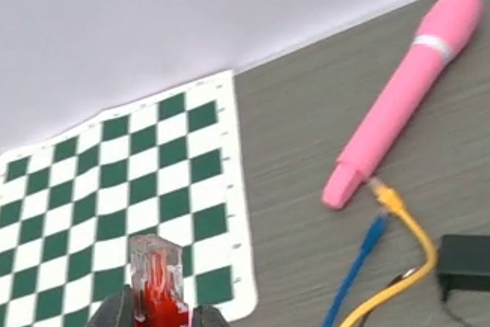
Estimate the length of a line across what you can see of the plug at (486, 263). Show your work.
Physical size ≈ 4.0 cm
Opposite edges: (486, 235), (486, 291)
Size in the image = 291 − 235 = 56 px
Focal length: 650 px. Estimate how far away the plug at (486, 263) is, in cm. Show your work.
Depth = focal length × physical size ÷ size in the image = 650 × 4.0 ÷ 56 = 46.4 cm
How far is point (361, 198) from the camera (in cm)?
56.2
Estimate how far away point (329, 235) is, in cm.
55.8
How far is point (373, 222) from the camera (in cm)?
54.0
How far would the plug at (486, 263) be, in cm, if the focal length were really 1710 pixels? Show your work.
Depth = focal length × physical size ÷ size in the image = 1710 × 4.0 ÷ 56 = 122.1 cm
